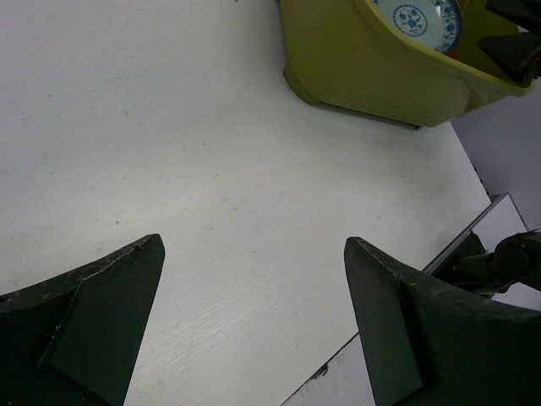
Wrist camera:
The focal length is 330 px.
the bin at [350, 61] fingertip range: 32.0 cm
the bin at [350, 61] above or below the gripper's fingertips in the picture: above
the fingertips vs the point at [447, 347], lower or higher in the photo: higher
